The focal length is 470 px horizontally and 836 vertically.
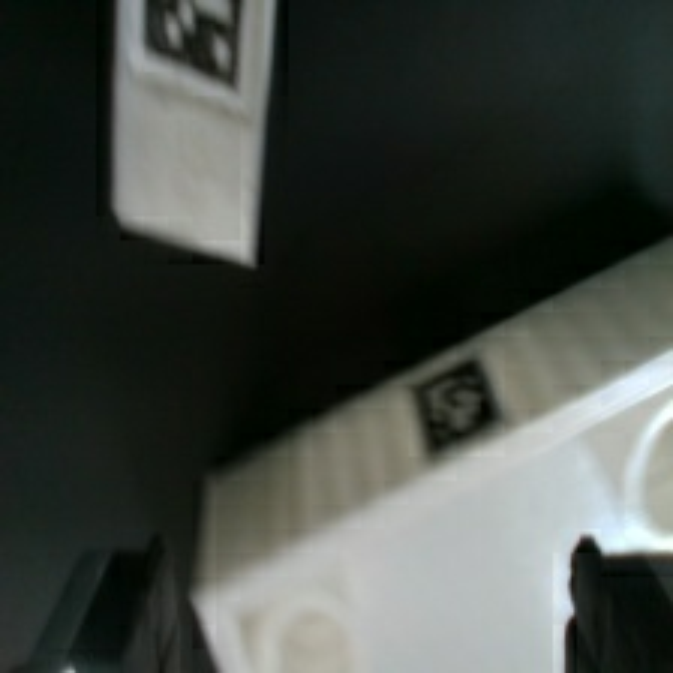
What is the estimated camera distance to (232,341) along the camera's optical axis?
0.150 metres

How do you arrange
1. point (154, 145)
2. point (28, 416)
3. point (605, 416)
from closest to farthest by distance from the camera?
point (154, 145) < point (605, 416) < point (28, 416)

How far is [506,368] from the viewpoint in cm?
14.3

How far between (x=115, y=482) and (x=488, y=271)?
12.8 centimetres

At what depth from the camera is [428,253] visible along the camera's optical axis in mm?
148

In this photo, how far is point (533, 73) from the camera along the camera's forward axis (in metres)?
0.136

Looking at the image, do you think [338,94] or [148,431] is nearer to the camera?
[338,94]

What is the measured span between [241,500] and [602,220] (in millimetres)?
124

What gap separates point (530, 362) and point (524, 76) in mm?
47

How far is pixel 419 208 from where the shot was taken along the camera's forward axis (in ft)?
0.472

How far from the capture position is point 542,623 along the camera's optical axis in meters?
0.191

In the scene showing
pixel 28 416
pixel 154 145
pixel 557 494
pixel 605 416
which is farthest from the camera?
pixel 557 494

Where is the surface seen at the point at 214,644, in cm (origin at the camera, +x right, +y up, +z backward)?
(-3.7, -5.2, -13.9)

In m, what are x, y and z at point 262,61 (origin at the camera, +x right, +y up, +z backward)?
(-0.017, 0.032, -0.101)

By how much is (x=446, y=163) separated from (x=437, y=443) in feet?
0.153

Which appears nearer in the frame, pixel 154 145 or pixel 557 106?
pixel 154 145

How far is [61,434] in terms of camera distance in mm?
153

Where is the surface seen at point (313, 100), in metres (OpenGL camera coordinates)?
(-0.008, 0.036, -0.133)

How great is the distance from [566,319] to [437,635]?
86 millimetres

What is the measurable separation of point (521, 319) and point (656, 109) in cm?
5.2

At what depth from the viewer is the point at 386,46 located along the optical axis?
0.131 metres

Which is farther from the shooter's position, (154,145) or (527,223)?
(527,223)

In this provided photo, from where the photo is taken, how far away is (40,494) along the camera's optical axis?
0.158 metres
